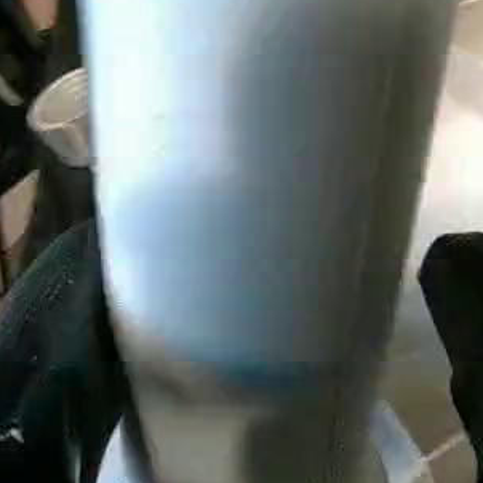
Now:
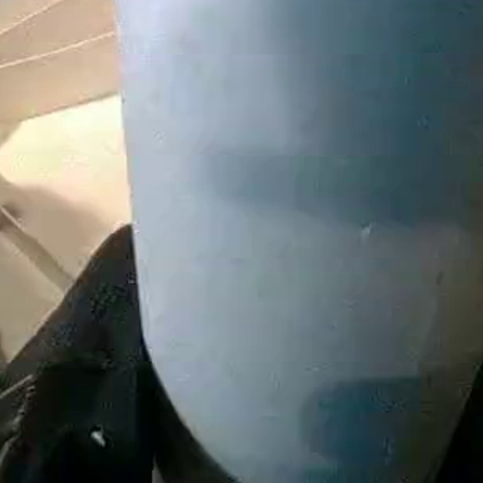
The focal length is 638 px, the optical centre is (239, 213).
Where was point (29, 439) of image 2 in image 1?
on the gripper
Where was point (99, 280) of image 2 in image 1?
on the gripper
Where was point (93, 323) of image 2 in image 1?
on the gripper
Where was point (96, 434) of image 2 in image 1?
on the gripper
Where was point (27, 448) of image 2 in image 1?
on the gripper
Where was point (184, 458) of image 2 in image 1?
on the gripper
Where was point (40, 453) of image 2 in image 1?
on the gripper
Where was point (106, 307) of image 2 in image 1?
on the gripper
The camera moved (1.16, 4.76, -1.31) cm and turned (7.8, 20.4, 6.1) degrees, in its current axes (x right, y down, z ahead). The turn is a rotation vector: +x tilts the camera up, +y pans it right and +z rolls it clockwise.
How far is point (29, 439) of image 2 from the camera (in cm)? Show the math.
Same point in image 1: it moves with the camera, so can't triangulate
Depth ≈ 6.1 cm
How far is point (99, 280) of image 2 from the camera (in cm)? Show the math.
Same point in image 1: it moves with the camera, so can't triangulate
Depth ≈ 8.0 cm
